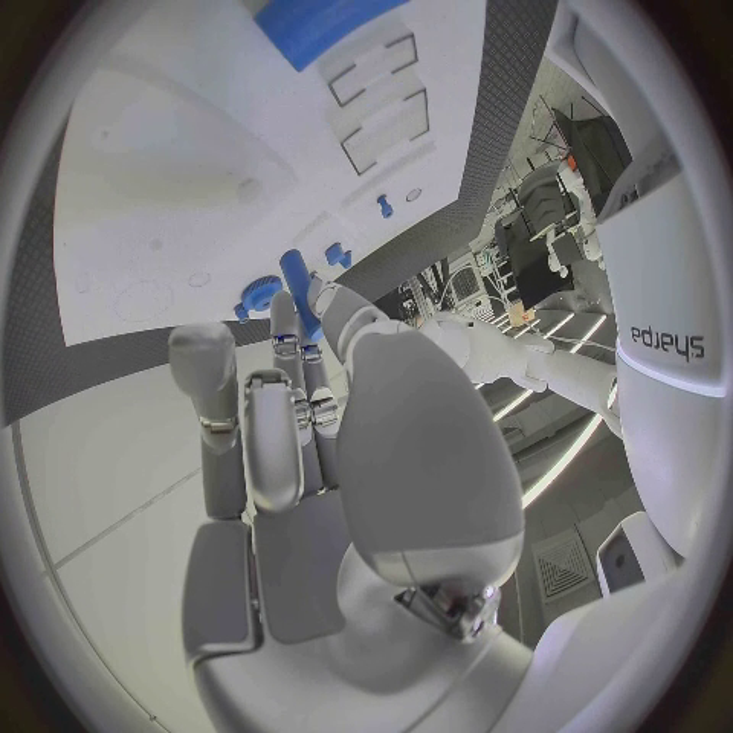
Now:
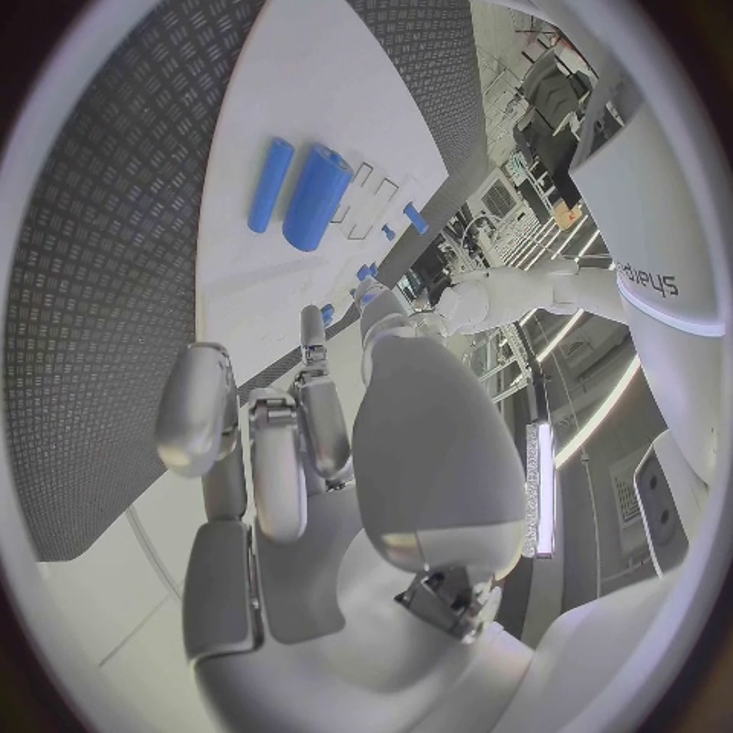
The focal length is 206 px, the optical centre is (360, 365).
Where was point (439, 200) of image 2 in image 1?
[431, 229]
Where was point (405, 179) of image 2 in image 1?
[430, 171]
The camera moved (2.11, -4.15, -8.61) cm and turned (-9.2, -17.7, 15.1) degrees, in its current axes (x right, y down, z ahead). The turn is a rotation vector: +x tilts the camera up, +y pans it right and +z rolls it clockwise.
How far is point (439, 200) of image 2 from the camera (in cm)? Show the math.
In image 1: (431, 229)
Lens distortion: too large to triangulate
Depth by eye ≈ 38.1 cm
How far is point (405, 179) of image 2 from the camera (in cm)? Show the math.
In image 1: (430, 171)
Lens distortion: too large to triangulate
Depth by eye ≈ 22.1 cm
